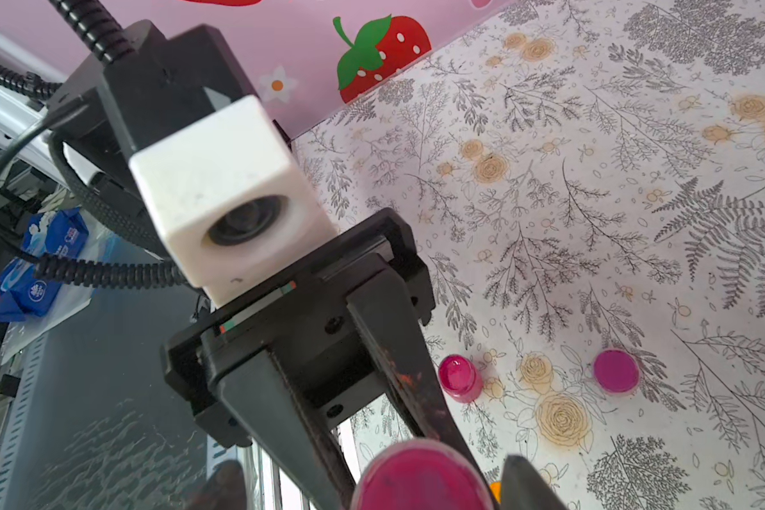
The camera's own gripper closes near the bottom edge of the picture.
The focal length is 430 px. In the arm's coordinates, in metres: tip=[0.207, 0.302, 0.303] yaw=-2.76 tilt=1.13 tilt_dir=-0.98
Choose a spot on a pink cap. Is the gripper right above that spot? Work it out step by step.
Pink cap: pixel (617, 374)
Where the gripper would land: (372, 486)
Error right in the picture ≈ 0.084 m
Error up in the picture ≈ 0.103 m
Picture right, in the arm's axes = (cos(yaw), sin(yaw)) = (cos(-2.76), sin(-2.76)) = (-0.928, -0.372)
Picture up, in the arm's axes = (-sin(yaw), cos(yaw)) = (0.372, -0.928)
Move = error right * picture right + error up * picture up = 0.084 * (-0.928, -0.372) + 0.103 * (0.372, -0.928) = (-0.040, -0.127) m
New position = tip + move = (0.207, 0.302) + (-0.040, -0.127) = (0.167, 0.175) m
Length of the move = sqrt((-0.040)^2 + (-0.127)^2) = 0.133 m
Lined up (within 0.02 m)? 0.133 >= 0.02, so no
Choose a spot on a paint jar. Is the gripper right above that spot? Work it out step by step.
Paint jar: pixel (460, 377)
Where the gripper would land: (372, 486)
Error right in the picture ≈ -0.035 m, after correcting for the viewing angle (in raw pixels, the point is right of the landing spot)
Error up in the picture ≈ 0.112 m
Picture right, in the arm's axes = (cos(yaw), sin(yaw)) = (cos(-2.76), sin(-2.76)) = (-0.928, -0.372)
Picture up, in the arm's axes = (-sin(yaw), cos(yaw)) = (0.372, -0.928)
Move = error right * picture right + error up * picture up = -0.035 * (-0.928, -0.372) + 0.112 * (0.372, -0.928) = (0.074, -0.091) m
New position = tip + move = (0.207, 0.302) + (0.074, -0.091) = (0.281, 0.211) m
Length of the move = sqrt(0.074^2 + (-0.091)^2) = 0.117 m
Lined up (within 0.02 m)? 0.117 >= 0.02, so no
